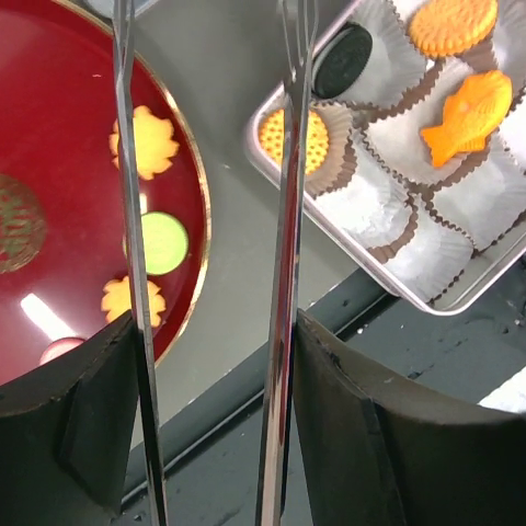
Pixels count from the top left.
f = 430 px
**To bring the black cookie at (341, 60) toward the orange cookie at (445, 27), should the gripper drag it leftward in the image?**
no

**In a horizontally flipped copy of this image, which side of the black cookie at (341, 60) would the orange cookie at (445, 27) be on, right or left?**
left

